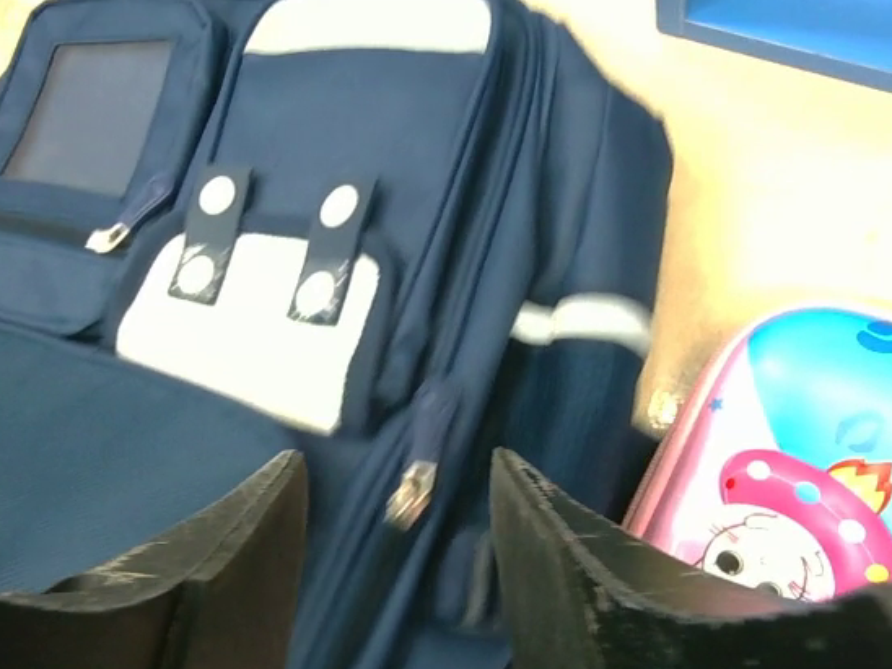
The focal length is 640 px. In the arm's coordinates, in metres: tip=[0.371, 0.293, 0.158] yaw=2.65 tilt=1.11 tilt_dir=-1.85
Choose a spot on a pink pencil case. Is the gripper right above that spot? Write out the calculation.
Pink pencil case: pixel (770, 490)
Spot straight below the gripper: (478, 477)
Gap right in the picture ≈ 0.088 m
Gap up in the picture ≈ -0.005 m
Picture right, in the arm's axes = (cos(yaw), sin(yaw)) = (cos(2.65), sin(2.65)) = (-0.882, 0.472)
Picture up, in the arm's axes = (-sin(yaw), cos(yaw)) = (-0.472, -0.882)
Move = gap right × picture right + gap up × picture up = 0.088 × (-0.882, 0.472) + (-0.005) × (-0.472, -0.882) = (-0.075, 0.046) m
New position = tip + move = (0.371, 0.293) + (-0.075, 0.046) = (0.296, 0.339) m
Distance to move = √((-0.075)² + 0.046²) = 0.088 m
Lined up (within 0.02 m)? 0.088 ≥ 0.02, so no
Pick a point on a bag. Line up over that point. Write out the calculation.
Bag: pixel (365, 214)
Spot straight below the gripper: (478, 477)
Gap right in the picture ≈ -0.036 m
Gap up in the picture ≈ 0.094 m
Picture right, in the arm's axes = (cos(yaw), sin(yaw)) = (cos(2.65), sin(2.65)) = (-0.882, 0.472)
Picture up, in the arm's axes = (-sin(yaw), cos(yaw)) = (-0.472, -0.882)
Move = gap right × picture right + gap up × picture up = -0.036 × (-0.882, 0.472) + 0.094 × (-0.472, -0.882) = (-0.013, -0.100) m
New position = tip + move = (0.371, 0.293) + (-0.013, -0.100) = (0.358, 0.193) m
Distance to move = √((-0.013)² + (-0.100)²) = 0.101 m
Lined up before the move (within 0.02 m)? 0.101 ≥ 0.02, so no
